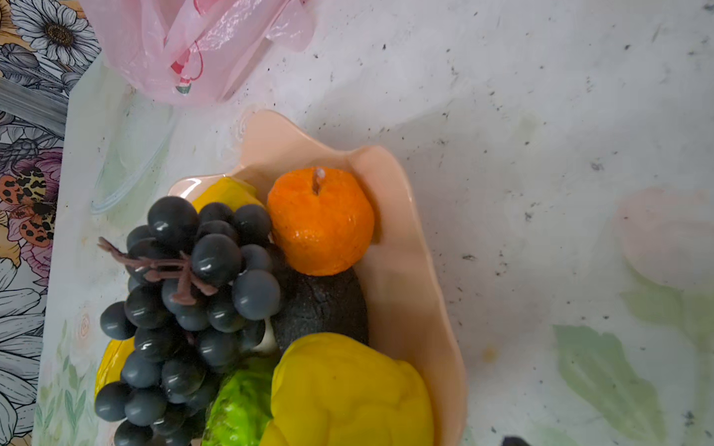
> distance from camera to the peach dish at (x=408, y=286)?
Approx. 160 millimeters
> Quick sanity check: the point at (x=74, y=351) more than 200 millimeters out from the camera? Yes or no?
Yes
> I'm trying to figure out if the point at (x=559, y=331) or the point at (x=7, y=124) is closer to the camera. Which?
The point at (x=559, y=331)
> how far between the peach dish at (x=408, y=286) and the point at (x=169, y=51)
Approx. 295 millimeters
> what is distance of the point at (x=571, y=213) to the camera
Approx. 170 millimeters
